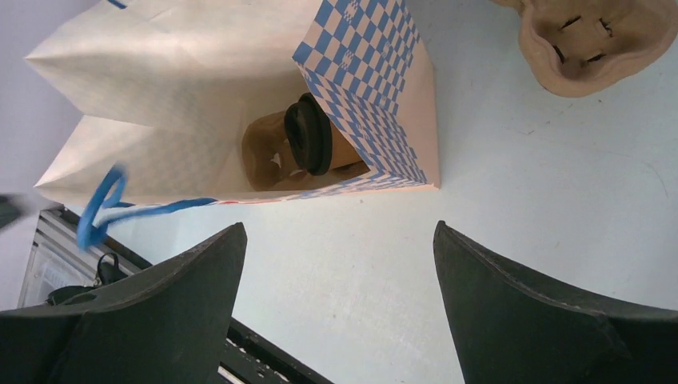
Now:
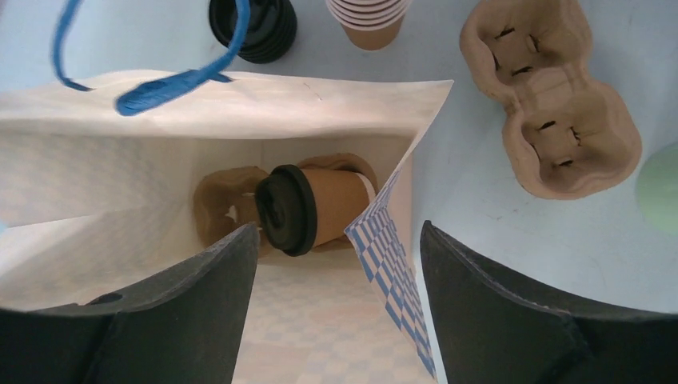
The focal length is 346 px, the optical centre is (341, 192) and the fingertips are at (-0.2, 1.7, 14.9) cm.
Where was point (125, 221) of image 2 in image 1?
[178, 144]
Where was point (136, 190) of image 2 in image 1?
[186, 123]
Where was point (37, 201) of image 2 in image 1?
[107, 107]
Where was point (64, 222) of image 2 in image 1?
[127, 125]
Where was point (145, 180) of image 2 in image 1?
[197, 121]
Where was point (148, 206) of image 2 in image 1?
[197, 136]
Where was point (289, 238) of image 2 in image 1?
[311, 154]
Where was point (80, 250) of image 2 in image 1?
[145, 161]
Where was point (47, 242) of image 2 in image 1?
[118, 143]
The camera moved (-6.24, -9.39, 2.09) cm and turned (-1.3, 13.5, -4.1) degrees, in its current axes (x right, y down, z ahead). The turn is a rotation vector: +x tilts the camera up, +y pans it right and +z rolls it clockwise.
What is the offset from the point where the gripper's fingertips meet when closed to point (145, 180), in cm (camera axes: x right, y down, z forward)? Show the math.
In image 1: (197, 121)
Lens distortion: small
Without the rotation = (197, 121) rotated by (1.3, -13.5, 4.1) degrees = (95, 87)
Parallax in y = 87 - 180 = -93 px
Pixels from centre = 87 - 192 = -105 px
Depth = (focal length * move down - pixels from centre * move ahead) / parallax = (346 * (-9.39) - (-105) * 2.09) / (-93) = (-3248.94 - (-219.45)) / (-93) = -3029.49 / (-93) = 32.6 cm
Right of the camera ~ -18.7 cm
Down from the camera ~ -1.1 cm
From the fingertips = (right, down, depth) - fingertips = (-18.7, -1.1, 32.6) - (-0.2, 1.7, 14.9) = (-18.5, -2.8, 17.7) cm
Between the fingers? no
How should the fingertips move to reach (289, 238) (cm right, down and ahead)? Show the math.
In image 1: (311, 154)
Lens distortion: small
Without the rotation = (311, 154) rotated by (1.3, -13.5, 4.1) degrees = (229, 139)
Parallax in y = 139 - 238 = -99 px
Pixels from centre = 139 - 192 = -53 px
Depth = (focal length * move down - pixels from centre * move ahead) / parallax = (346 * (-9.39) - (-53) * 2.09) / (-99) = (-3248.94 - (-110.77)) / (-99) = -3138.17 / (-99) = 31.7 cm
Right of the camera = (x - centre x) * depth / focal length = (289 - 341) * 31.7 / 346 = -4.8 cm
Down from the camera = (y - centre y) * depth / focal length = (238 - 192) * 31.7 / 346 = 4.2 cm
From the fingertips = (right, down, depth) - fingertips = (-4.8, 4.2, 31.7) - (-0.2, 1.7, 14.9) = (-4.6, 2.5, 16.8) cm
Between the fingers? no
